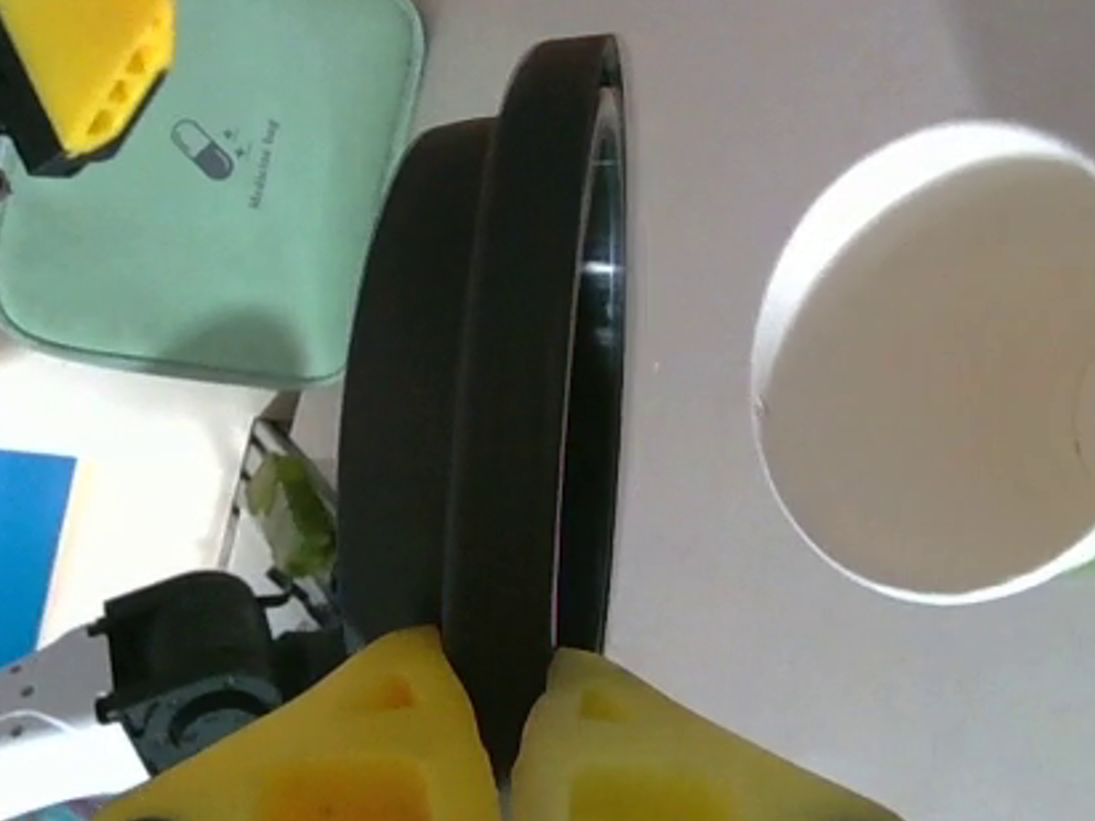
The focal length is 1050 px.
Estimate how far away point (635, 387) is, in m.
0.43
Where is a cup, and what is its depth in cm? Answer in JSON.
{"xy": [917, 398], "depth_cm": 21.3}
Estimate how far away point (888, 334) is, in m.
0.21
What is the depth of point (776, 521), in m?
0.36
